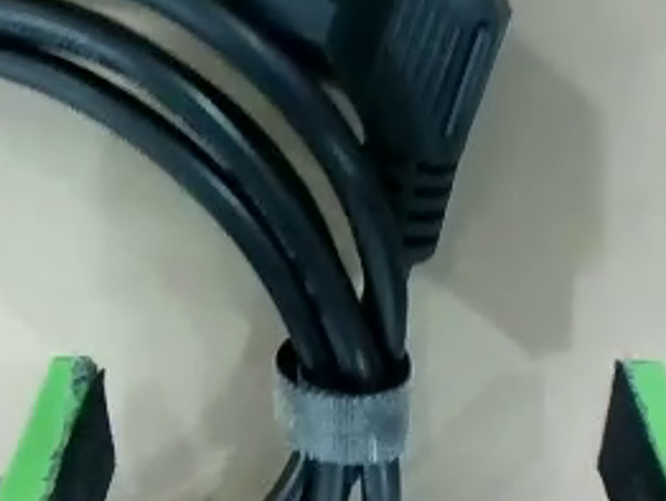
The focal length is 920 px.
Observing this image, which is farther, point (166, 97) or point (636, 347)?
point (636, 347)

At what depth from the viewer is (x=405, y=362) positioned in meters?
0.145

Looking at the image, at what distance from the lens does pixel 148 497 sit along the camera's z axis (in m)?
0.179

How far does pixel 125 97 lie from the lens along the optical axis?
131 mm

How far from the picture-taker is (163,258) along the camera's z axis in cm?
16.2

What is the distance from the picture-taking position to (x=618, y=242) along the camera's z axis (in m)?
0.159

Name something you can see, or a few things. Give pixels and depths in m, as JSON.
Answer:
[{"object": "tied coil", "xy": [387, 6], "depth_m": 0.120}]

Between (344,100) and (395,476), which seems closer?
(344,100)

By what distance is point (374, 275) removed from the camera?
0.447 ft

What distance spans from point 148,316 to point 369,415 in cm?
4.9

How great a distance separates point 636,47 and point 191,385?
0.330 ft

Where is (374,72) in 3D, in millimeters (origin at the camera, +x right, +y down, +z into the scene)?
(6, -24, 124)

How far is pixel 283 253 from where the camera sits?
135 millimetres

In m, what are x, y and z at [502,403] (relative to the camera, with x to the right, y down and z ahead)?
(0.032, 0.029, 0.170)

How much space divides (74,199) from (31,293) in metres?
0.021

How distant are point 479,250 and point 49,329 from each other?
80 millimetres

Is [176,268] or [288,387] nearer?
[288,387]

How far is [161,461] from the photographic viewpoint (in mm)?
176
